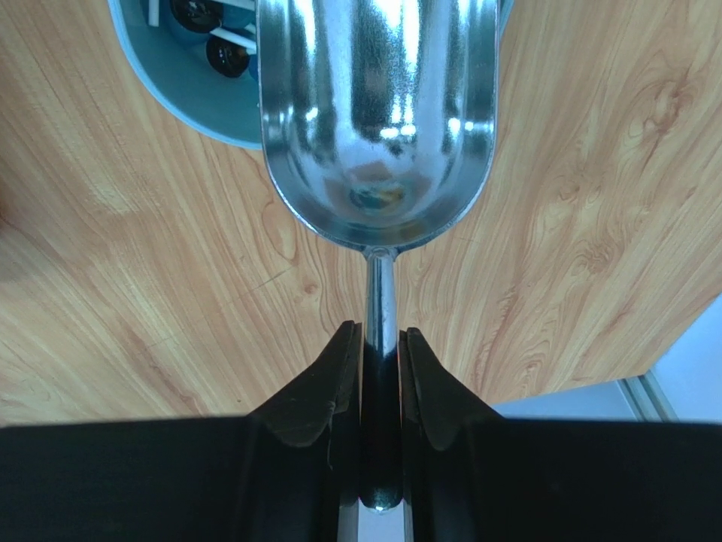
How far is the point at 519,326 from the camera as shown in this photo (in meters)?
0.379

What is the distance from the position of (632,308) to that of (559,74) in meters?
0.261

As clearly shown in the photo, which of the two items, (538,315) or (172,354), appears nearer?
(172,354)

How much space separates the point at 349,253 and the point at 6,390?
0.248m

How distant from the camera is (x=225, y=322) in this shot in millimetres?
308

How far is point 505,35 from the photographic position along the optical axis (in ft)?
0.601

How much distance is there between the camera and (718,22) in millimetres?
193

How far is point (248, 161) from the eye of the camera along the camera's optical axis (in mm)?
213

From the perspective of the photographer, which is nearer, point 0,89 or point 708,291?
point 0,89

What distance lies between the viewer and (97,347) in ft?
1.001

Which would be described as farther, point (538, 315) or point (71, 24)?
point (538, 315)

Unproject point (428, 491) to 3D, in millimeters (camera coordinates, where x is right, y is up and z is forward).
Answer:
(8, -25, 55)

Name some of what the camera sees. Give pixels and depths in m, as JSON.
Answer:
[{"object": "grey-blue oval tray", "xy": [181, 96], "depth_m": 0.142}]

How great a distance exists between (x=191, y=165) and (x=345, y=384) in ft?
0.500

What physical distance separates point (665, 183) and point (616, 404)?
38.2 cm

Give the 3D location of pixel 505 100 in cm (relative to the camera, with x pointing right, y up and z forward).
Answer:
(6.3, 7.4, 20.8)

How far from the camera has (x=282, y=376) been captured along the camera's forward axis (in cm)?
37.7

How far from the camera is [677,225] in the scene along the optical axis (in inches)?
11.99
